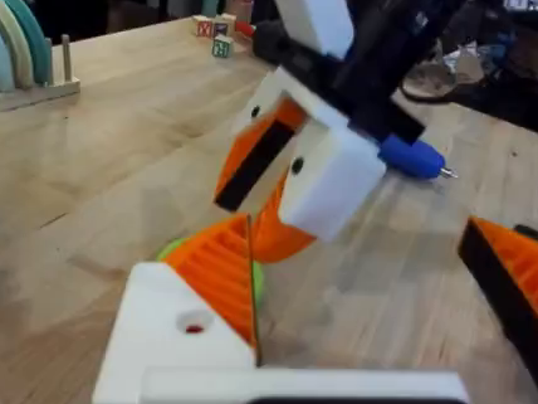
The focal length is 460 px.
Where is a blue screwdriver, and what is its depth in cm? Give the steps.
Location: (414, 159)
Edge pixels: (412, 175), (427, 144)
Apparent span = √((427 - 412)² + (175 - 144)²) = 34 px
True span ≈ 4.3 cm
Distance from the camera = focal length × true span / apparent span = 460 × 4.3 / 34 = 58.2 cm
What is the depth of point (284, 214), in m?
0.253
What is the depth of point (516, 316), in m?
0.136
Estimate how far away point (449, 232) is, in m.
0.519
